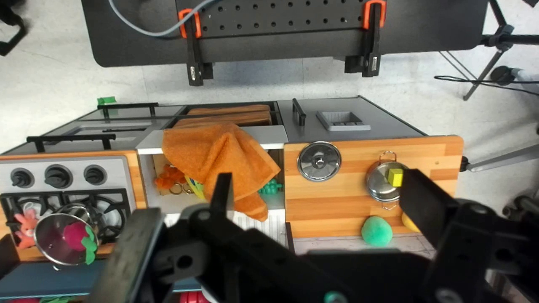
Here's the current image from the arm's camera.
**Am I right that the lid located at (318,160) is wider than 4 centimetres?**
Yes

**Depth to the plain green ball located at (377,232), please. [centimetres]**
77.2 centimetres

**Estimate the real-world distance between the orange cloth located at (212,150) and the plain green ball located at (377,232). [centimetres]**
45.5 centimetres

